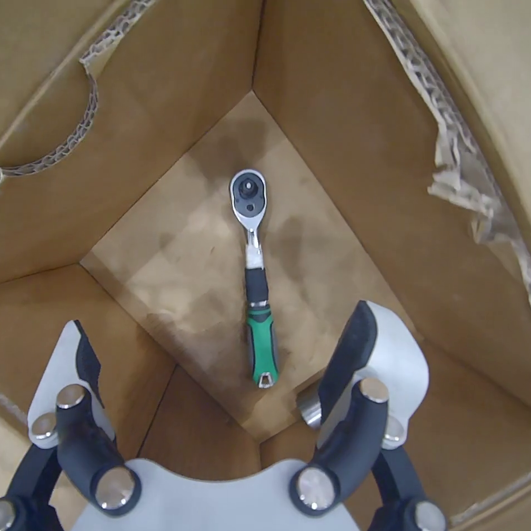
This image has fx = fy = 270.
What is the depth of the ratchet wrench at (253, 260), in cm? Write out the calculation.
True size ~ 20.8 cm
Edge pixels: (246, 169), (264, 388)
Size in pixels = sqrt((264 - 246)**2 + (388 - 169)**2) = 220 px
Depth = focal length * true size / size in pixels = 270 * 20.8 / 220 = 25.5 cm
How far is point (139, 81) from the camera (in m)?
0.117
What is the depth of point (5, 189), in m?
0.114
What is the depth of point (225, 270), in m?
0.262
